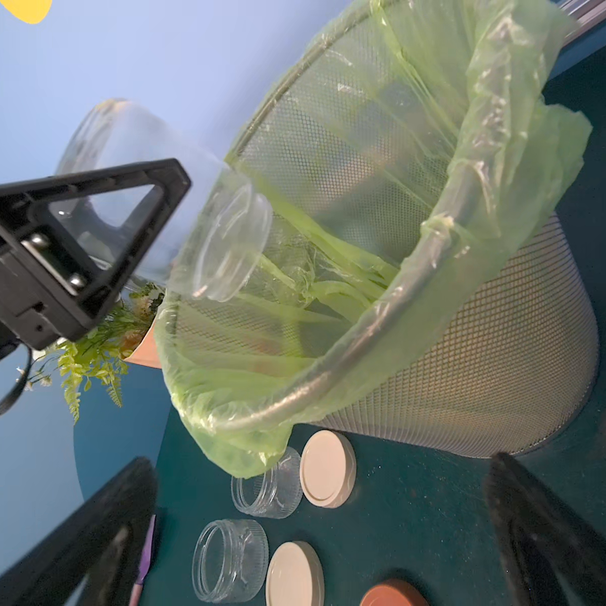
Distance and direction, both horizontal and vertical, from the gripper's aim to the uncapped jar at 140,151? Use centimeters. A rough figure will do. Say it as you would aloud.

left by nine centimetres, up by seven centimetres

How far ahead along the tool axis is the uncapped jar at 140,151 from the TCP? Use centimeters. A rough figure will do. Say it as you would aloud.

twelve centimetres

